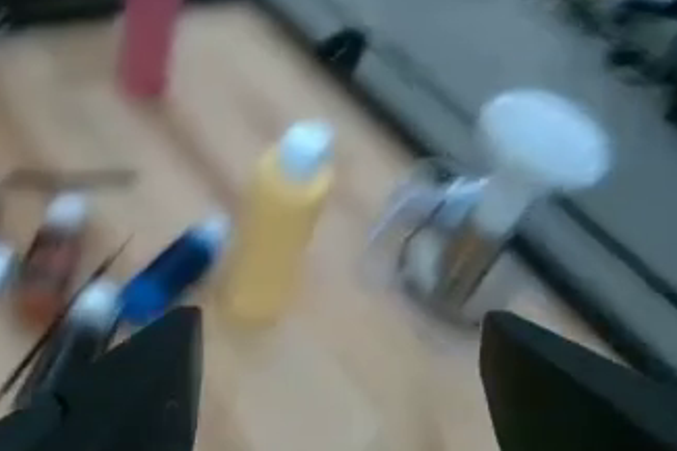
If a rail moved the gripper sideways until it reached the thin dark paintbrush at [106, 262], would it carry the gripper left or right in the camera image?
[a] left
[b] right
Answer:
a
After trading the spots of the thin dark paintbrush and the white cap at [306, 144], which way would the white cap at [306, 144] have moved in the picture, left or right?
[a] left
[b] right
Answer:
a
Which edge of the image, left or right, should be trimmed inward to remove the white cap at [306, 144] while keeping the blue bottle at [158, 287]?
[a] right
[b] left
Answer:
a
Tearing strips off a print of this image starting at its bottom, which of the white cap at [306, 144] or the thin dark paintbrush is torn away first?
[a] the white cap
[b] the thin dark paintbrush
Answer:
b
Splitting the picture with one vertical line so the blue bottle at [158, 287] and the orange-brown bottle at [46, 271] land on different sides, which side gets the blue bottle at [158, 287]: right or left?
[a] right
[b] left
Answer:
a
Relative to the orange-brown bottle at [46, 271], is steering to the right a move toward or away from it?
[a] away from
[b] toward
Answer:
a
